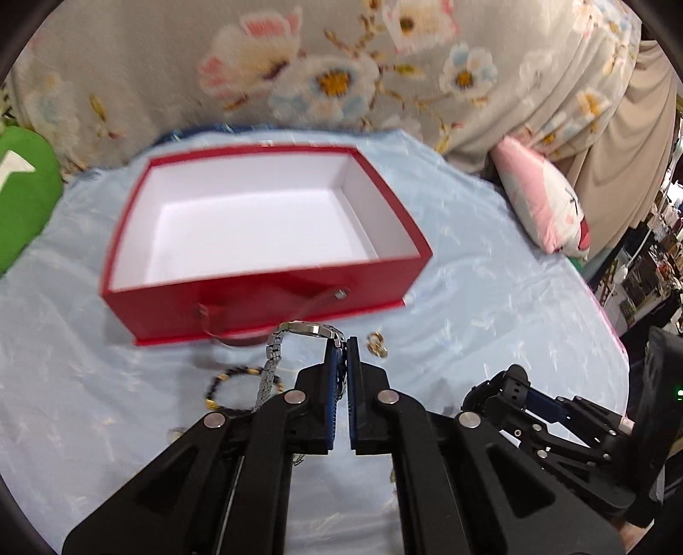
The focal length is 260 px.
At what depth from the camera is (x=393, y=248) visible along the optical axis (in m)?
0.328

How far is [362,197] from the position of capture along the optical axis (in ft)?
1.271

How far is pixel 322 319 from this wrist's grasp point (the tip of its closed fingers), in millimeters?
159

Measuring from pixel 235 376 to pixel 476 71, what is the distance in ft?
2.394

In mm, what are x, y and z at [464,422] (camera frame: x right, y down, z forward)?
(34, 40, 58)

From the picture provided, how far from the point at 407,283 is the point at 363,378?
21.5cm

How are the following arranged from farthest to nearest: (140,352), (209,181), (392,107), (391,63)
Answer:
(392,107) > (391,63) > (209,181) > (140,352)

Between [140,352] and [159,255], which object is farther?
[159,255]

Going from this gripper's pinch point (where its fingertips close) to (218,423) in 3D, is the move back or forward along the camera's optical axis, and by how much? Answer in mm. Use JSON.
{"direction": "back", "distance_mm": 72}

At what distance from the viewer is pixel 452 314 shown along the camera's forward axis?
1.096 feet

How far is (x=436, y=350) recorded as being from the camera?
292 millimetres

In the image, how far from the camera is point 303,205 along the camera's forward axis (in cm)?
40.6

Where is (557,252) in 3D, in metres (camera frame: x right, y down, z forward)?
(0.627, -0.071, 0.568)

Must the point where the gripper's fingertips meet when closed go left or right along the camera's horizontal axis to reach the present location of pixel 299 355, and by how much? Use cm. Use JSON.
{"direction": "left", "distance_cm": 4.3}

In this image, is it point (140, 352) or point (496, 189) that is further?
point (496, 189)

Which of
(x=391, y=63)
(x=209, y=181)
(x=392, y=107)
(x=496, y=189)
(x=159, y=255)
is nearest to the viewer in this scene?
(x=159, y=255)

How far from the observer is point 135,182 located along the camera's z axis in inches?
13.43

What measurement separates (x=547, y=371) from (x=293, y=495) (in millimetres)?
393

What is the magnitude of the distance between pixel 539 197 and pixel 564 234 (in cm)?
11.0

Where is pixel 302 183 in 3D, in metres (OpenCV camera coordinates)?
(-0.064, -0.156, 0.415)

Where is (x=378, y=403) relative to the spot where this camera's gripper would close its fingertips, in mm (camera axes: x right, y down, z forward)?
(11, 3, -59)

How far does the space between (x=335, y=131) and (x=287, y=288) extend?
44.7 centimetres

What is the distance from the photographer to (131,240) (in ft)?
0.745

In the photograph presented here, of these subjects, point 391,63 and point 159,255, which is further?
point 391,63

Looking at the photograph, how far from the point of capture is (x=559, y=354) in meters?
0.326

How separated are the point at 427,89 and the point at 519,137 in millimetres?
365

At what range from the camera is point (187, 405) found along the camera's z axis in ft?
0.634
